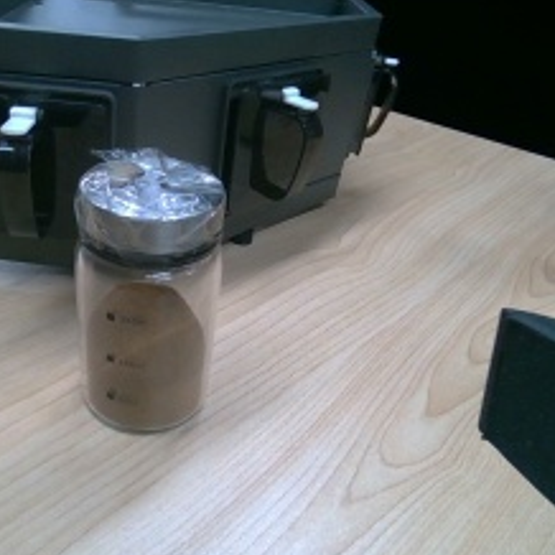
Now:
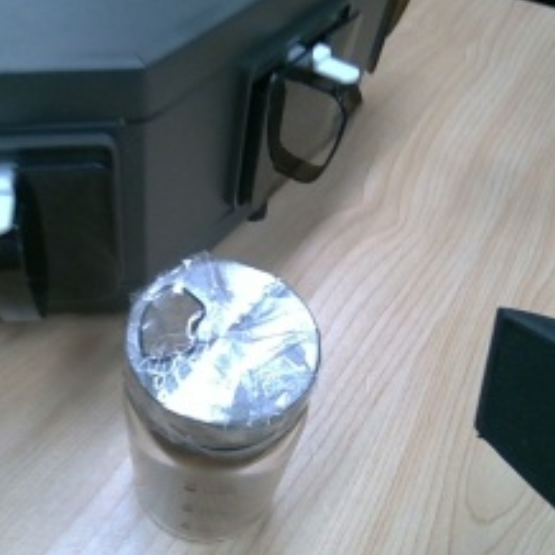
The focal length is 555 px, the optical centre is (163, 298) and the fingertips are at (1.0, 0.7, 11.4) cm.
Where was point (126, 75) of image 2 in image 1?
[125, 44]
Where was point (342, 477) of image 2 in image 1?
[267, 412]
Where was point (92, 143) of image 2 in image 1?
[99, 94]
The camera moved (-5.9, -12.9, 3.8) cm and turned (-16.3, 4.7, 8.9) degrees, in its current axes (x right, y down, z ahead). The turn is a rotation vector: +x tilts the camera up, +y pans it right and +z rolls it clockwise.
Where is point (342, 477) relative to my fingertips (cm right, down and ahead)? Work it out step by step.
Match in image 1: (267, 412)
Lens distortion: small
With the camera's turn undone = (267, 412) rotated by (16.3, -4.7, -8.9) degrees = (223, 239)
Disparity in y = 239 - 477 = -238 px
Pixels from centre = 239 - 298 = -59 px
Depth = (focal length * move down - pixels from centre * move ahead) / disparity = (555 * (-12.9) - (-59) * 3.8) / (-238) = (-7159.5 - (-224.2)) / (-238) = -6935.3 / (-238) = 29.1 cm
Right of the camera = (x - centre x) * depth / focal length = (342 - 163) * 29.1 / 555 = 9.4 cm
Down from the camera = (y - centre y) * depth / focal length = (477 - 298) * 29.1 / 555 = 9.4 cm
From the fingertips = (right, down, depth) - fingertips = (9.4, 9.4, 29.1) - (1.0, 0.7, 11.4) = (8.4, 8.7, 17.7) cm
Between the fingers? no
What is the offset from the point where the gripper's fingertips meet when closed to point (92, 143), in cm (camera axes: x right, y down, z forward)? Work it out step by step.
Match in image 1: (99, 94)
Lens distortion: small
With the camera's turn undone = (99, 94) rotated by (16.3, -4.7, -8.9) degrees = (-13, -98)
Disparity in y = -98 - 143 = -241 px
Pixels from centre = -98 - 298 = -396 px
Depth = (focal length * move down - pixels from centre * move ahead) / disparity = (555 * (-12.9) - (-396) * 3.8) / (-241) = (-7159.5 - (-1504.8)) / (-241) = -5654.7 / (-241) = 23.5 cm
Right of the camera = (x - centre x) * depth / focal length = (92 - 163) * 23.5 / 555 = -3.0 cm
Down from the camera = (y - centre y) * depth / focal length = (143 - 298) * 23.5 / 555 = -6.6 cm
From the fingertips = (right, down, depth) - fingertips = (-3.0, -6.6, 23.5) - (1.0, 0.7, 11.4) = (-4.0, -7.3, 12.1) cm
Between the fingers? no
